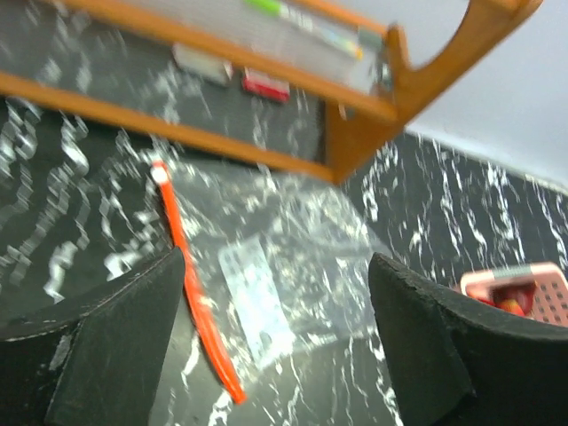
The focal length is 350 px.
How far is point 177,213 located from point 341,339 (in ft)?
0.785

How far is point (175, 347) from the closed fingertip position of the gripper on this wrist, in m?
0.242

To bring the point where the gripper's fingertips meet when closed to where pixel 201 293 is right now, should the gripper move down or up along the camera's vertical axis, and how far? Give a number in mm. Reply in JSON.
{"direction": "down", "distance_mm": 63}

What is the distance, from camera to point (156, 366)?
0.396 feet

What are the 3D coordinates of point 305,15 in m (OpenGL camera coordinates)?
(0.031, 0.218, -0.376)

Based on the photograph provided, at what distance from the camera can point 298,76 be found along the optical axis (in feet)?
1.077

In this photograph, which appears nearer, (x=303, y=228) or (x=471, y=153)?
(x=303, y=228)

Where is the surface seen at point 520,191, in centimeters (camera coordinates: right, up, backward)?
(48.2, 4.8, -68.2)

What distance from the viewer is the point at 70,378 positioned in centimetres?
7.2

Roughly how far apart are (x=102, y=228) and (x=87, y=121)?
5.30 inches

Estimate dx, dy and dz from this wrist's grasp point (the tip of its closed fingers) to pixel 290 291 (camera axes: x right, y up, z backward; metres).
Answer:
(0.017, -0.070, -0.260)

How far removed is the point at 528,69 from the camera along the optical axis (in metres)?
0.525

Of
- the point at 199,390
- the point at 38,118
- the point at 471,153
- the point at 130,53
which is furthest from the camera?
the point at 471,153

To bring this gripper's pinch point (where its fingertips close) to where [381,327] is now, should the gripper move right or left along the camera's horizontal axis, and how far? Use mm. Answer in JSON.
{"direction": "right", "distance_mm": 40}

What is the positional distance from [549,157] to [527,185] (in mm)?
67

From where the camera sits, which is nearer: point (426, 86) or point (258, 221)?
point (426, 86)

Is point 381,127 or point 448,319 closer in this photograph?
point 448,319

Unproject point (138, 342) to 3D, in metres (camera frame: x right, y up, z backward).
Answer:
(-0.042, -0.039, -0.105)

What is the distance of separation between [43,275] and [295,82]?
0.298 m

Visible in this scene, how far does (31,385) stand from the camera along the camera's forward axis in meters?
0.061

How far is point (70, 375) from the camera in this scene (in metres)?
0.072

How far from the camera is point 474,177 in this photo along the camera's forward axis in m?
0.643

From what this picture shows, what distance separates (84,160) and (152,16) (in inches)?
6.90

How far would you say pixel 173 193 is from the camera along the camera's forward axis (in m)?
0.386

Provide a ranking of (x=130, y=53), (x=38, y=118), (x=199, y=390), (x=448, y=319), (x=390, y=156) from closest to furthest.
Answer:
(x=448, y=319)
(x=199, y=390)
(x=38, y=118)
(x=130, y=53)
(x=390, y=156)

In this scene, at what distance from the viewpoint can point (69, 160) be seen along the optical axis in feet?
1.223

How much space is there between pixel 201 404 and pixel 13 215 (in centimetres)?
25.7
